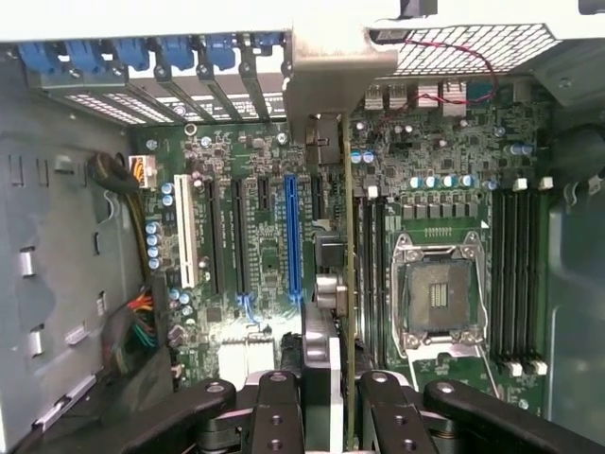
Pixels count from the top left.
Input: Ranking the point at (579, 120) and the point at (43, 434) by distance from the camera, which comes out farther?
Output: the point at (579, 120)
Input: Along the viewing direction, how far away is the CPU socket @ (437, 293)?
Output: approximately 11.9 in
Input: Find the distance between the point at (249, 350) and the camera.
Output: approximately 11.8 in
